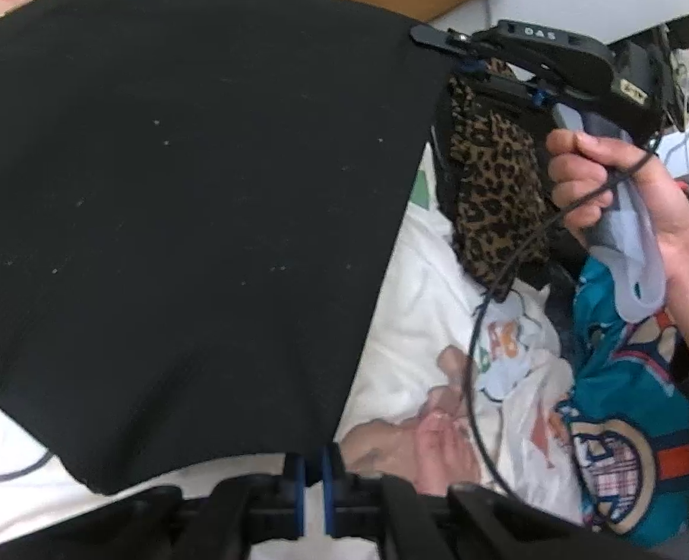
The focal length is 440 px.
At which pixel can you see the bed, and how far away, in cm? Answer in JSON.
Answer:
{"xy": [432, 313], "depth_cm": 37.5}

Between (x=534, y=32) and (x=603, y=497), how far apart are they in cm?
60.6

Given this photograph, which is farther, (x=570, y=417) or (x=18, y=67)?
(x=570, y=417)

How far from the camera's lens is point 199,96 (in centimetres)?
21.4

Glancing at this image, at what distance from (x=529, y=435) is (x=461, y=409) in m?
0.180

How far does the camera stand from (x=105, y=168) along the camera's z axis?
0.179 meters

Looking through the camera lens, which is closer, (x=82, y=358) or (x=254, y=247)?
(x=82, y=358)

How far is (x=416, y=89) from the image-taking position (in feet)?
0.913

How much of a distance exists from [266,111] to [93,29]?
12.0 cm

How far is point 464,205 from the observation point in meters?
0.432

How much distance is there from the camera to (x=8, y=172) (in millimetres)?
152

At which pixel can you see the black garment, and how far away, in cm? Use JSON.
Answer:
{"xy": [147, 218], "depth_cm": 18.2}

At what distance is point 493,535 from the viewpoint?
6.6 centimetres

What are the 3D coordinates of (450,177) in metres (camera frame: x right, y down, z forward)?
(0.115, -0.113, 0.457)

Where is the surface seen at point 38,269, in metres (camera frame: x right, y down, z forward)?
(-0.126, -0.009, 0.150)

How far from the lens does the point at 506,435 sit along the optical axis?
43.8cm

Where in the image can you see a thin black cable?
(468, 384)

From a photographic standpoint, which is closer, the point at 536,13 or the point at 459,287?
the point at 459,287

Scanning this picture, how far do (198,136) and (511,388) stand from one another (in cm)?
41.9

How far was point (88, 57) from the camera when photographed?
18.8 cm
